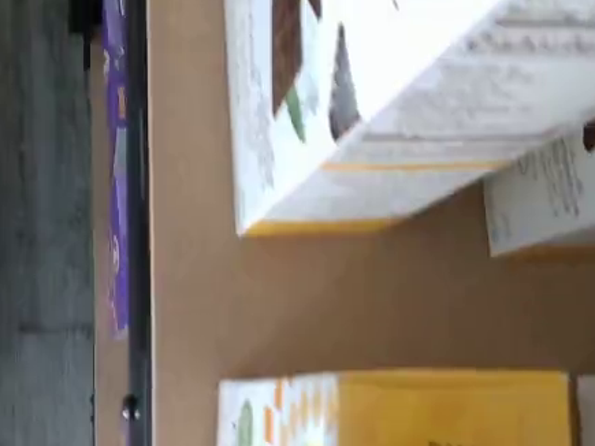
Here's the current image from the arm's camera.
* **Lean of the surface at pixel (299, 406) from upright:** 2°
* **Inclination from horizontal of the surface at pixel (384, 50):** 88°
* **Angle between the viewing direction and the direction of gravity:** 18°
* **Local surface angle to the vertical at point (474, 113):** 1°
